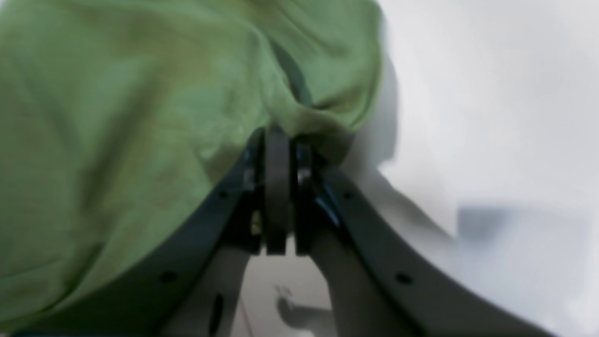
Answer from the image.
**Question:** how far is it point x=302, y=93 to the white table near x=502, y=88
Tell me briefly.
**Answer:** Roughly 77 millimeters.

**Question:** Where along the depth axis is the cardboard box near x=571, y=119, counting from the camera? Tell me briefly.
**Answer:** I can't spot any cardboard box.

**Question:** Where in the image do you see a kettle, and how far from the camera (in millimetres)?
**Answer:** There isn't a kettle in this view.

